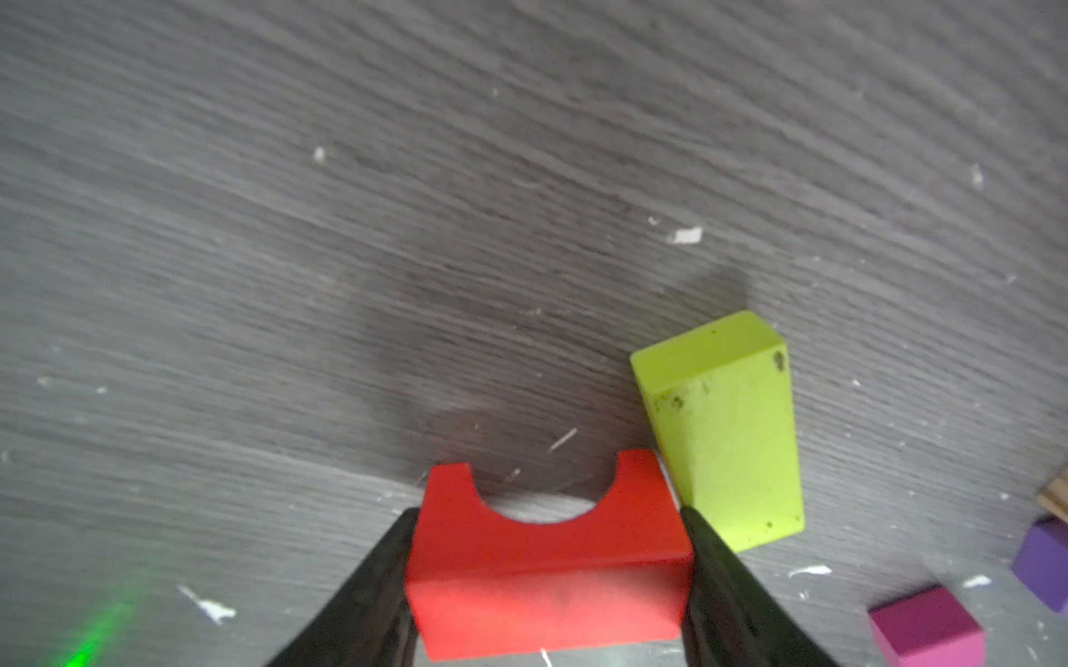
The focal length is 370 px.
Tell me the width of the green block at pixel (721, 440) in the real world.
=> Probably around 30mm.
How far from the camera would you say the red block at pixel (543, 582) is?
=> 76mm.
If I'm looking through this camera, how far away is the green block at pixel (721, 440)?
=> About 82mm.
How much is the distance from the bench at pixel (346, 232) to the green block at pixel (721, 440)?
=> approx 88mm
